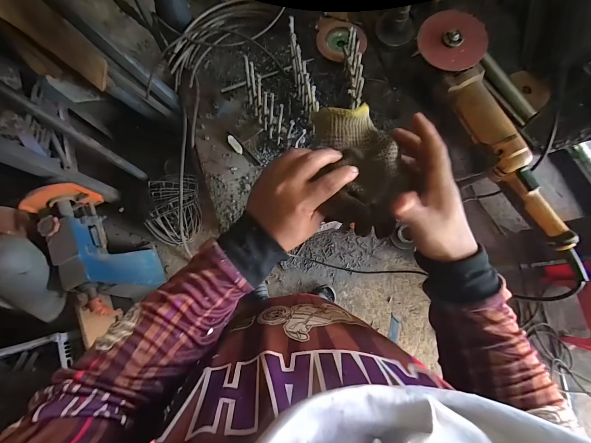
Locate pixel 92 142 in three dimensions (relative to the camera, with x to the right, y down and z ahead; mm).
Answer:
(-749, -291, 1032)

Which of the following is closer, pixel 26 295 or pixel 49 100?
pixel 26 295

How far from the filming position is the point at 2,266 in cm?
79.1

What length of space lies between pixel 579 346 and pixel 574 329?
70 millimetres

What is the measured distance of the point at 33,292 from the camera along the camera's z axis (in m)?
0.881

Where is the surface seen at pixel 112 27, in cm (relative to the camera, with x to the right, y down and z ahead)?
(-67.7, -71.6, 103.6)

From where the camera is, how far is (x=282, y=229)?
29.1 cm

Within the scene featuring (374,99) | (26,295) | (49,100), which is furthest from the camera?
(49,100)

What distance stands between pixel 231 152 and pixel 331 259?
906 millimetres

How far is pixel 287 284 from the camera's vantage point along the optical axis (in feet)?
4.155

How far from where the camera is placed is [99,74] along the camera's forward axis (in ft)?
3.066

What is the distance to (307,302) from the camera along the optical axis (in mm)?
360

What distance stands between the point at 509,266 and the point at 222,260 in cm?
145.9

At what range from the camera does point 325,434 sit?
0.581 ft

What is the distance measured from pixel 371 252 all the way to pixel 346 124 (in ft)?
3.353

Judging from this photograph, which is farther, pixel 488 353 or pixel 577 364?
pixel 577 364

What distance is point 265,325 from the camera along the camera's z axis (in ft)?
1.029

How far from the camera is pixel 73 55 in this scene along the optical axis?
2.798ft

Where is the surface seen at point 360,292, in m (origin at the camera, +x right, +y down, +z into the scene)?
(0.291, 0.318, 1.260)

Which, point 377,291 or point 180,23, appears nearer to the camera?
point 180,23

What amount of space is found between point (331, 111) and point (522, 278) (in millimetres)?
1405

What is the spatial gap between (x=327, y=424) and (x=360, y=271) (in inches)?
44.39

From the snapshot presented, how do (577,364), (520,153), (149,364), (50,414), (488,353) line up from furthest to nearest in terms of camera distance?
(577,364) → (520,153) → (488,353) → (149,364) → (50,414)
